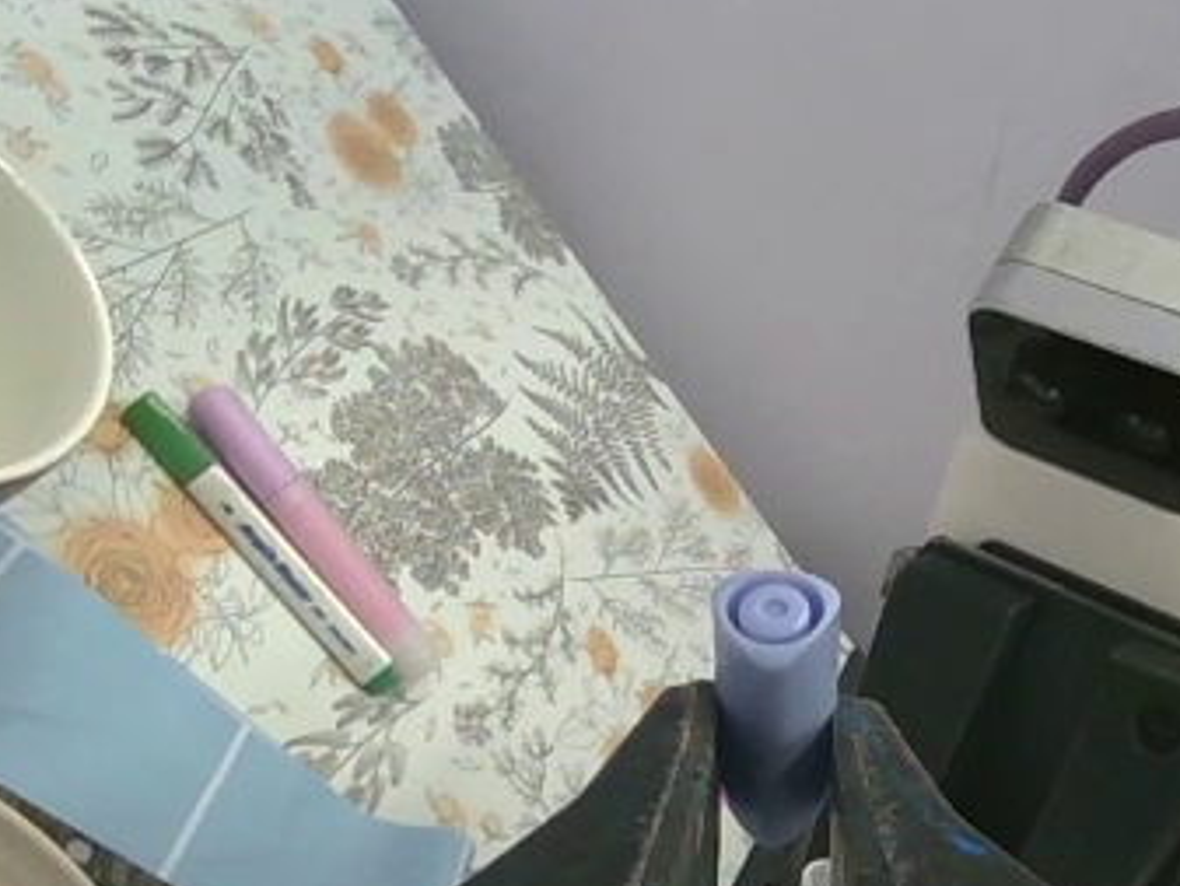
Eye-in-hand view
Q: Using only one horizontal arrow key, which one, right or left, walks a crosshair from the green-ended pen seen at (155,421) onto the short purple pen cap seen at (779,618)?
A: right
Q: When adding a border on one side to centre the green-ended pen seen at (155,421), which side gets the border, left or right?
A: left
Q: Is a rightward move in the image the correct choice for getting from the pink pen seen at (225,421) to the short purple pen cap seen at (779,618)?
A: yes
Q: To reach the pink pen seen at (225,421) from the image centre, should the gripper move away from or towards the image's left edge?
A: towards
